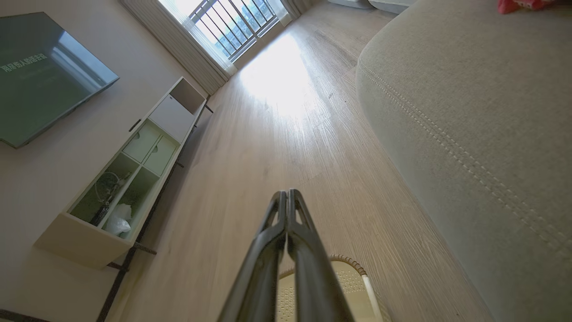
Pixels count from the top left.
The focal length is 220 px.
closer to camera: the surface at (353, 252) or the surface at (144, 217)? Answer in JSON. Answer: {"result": "surface at (353, 252)"}
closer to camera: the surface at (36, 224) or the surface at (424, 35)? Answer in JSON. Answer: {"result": "surface at (424, 35)"}
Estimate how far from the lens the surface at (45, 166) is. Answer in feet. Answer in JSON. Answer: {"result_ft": 4.2}
